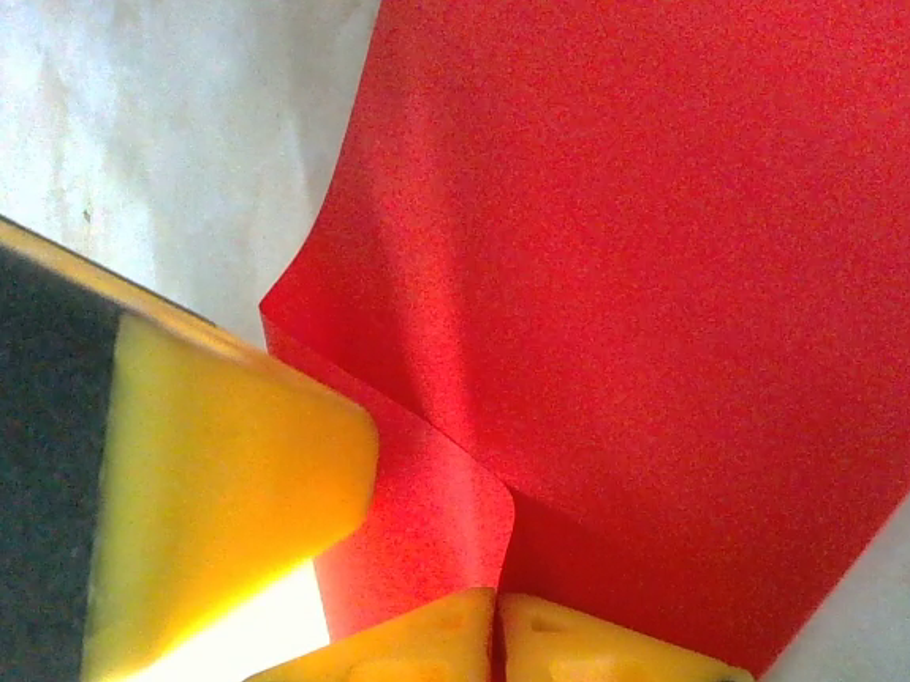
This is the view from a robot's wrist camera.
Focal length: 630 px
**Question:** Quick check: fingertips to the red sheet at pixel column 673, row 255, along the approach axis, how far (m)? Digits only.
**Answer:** 0.006

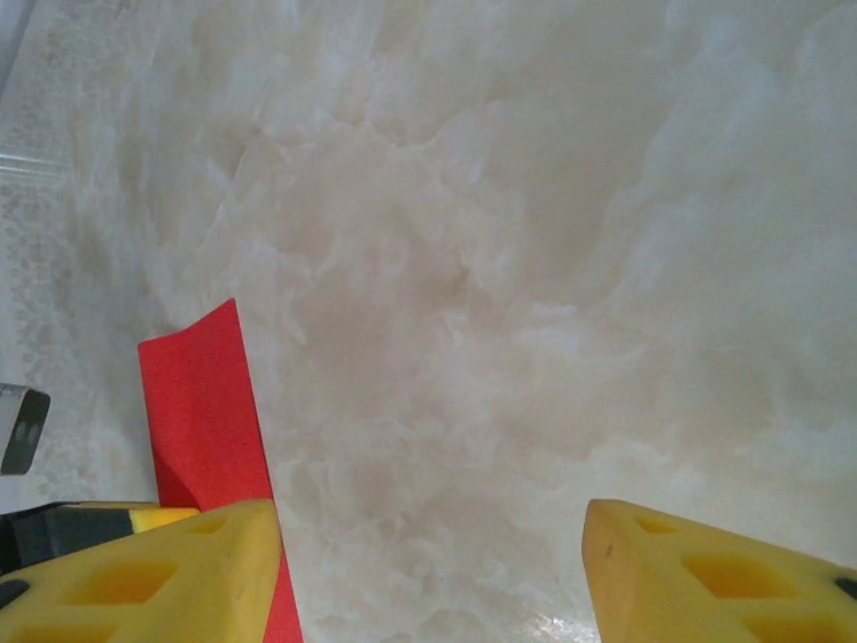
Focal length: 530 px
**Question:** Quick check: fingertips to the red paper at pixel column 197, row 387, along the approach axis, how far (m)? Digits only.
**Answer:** 0.171

